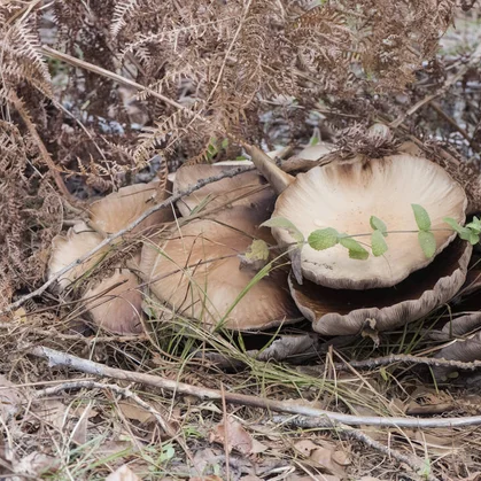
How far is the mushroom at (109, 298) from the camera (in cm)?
268.6
